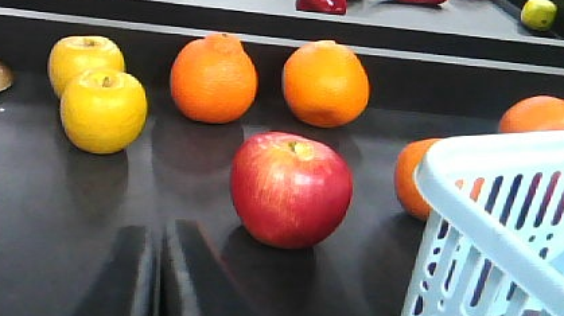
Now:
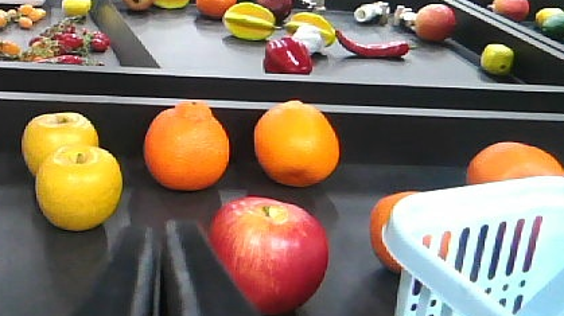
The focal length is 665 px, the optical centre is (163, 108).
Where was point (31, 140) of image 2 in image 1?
[58, 61]
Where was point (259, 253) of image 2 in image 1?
[282, 187]
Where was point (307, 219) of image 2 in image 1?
[333, 158]
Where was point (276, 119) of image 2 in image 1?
[308, 57]
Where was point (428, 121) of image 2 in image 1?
[463, 70]
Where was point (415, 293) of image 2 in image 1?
[440, 237]
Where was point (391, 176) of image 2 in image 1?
[418, 124]
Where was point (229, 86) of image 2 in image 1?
[260, 22]
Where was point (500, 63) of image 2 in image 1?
[541, 18]
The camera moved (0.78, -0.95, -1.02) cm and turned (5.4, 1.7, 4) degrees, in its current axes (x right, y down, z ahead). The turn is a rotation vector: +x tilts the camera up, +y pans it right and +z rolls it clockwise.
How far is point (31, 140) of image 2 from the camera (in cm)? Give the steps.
In image 1: (58, 61)
Lens distortion: small
Corrected for the turn = (58, 61) rotated by (-5.4, -1.7, -4) degrees = (37, 132)
Parallax in y = 132 - 140 = -8 px, too small to triangulate
Depth by eye ≈ 69.6 cm
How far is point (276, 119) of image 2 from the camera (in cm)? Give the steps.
In image 1: (308, 57)
Lens distortion: small
Corrected for the turn = (308, 57) rotated by (-5.4, -1.7, -4) degrees = (285, 111)
Parallax in x = 285 - 276 = 9 px, too small to triangulate
Depth by eye ≈ 74.5 cm
